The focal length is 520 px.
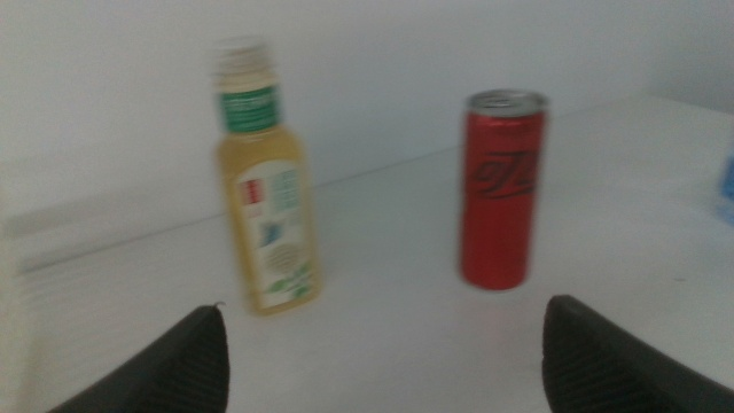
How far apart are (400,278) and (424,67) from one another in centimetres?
28.9

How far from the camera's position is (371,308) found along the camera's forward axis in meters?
0.413

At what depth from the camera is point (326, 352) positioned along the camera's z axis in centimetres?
37.3

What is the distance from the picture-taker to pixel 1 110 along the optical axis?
449 mm

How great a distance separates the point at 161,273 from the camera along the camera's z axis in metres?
0.487

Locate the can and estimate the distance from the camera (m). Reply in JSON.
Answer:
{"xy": [500, 188], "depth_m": 0.365}

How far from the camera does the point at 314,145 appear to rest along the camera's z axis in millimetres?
600

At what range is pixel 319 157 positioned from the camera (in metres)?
0.609

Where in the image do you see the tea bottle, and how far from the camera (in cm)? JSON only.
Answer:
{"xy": [266, 196], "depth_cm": 36.9}

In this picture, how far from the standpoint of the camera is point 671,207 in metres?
0.500

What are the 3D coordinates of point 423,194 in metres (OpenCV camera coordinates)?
(0.063, -0.014, 0.585)

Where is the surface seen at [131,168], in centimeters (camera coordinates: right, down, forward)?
(-23.5, -3.8, 51.9)

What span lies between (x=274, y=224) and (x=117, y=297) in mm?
185

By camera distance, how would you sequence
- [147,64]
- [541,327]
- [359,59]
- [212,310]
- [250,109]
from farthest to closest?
[359,59], [147,64], [541,327], [250,109], [212,310]

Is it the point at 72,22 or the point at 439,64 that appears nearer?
the point at 72,22

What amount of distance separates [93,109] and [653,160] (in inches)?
23.21

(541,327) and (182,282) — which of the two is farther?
(182,282)

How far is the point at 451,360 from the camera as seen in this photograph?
354 mm

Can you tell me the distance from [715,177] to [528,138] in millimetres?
322
